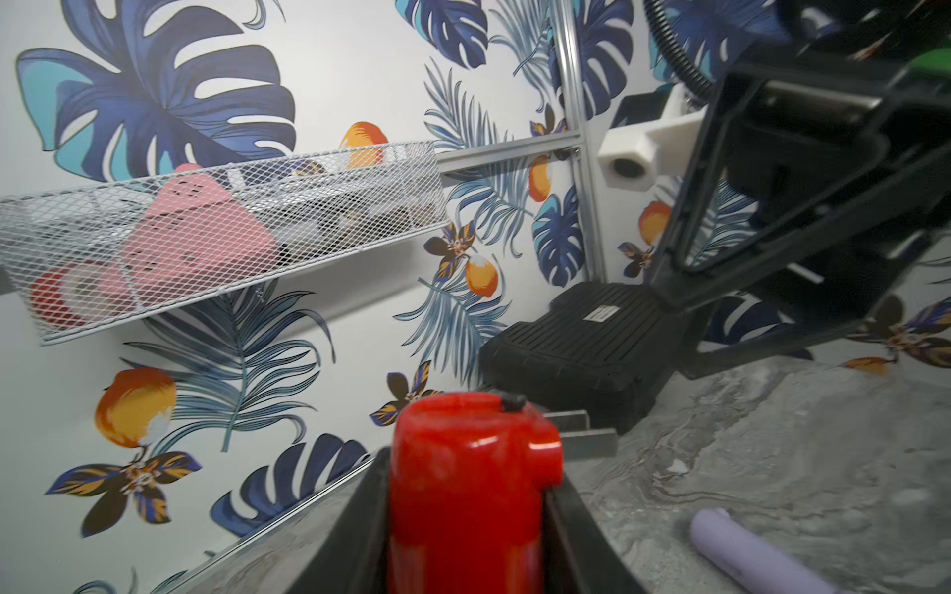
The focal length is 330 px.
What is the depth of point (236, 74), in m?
0.422
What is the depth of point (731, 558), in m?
0.272
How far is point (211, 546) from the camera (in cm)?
44.4
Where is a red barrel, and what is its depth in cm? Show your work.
Position in the image: (477, 459)
Endpoints: (389, 492), (541, 496)
Size in pixels = √((541 - 389)² + (496 - 492)²) = 152 px
True size ≈ 3.2 cm
Distance = focal length · true size / size in pixels = 330 · 3.2 / 152 = 6.9 cm
